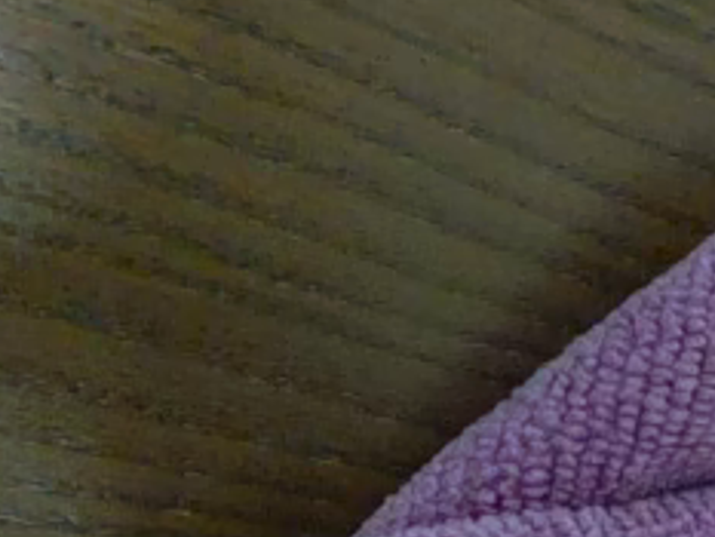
### What is the true 3D distance from the spot at (602, 234) to the spot at (351, 480)?
~3.1 centimetres

### What's the depth of the spot at (633, 253) in this frame?
~8.9 centimetres

### Compute the depth of the spot at (602, 234) in camera coordinates.
~8.8 centimetres

### Report the point-to-point distance between the spot at (569, 167) and the spot at (461, 271).
~1.3 centimetres

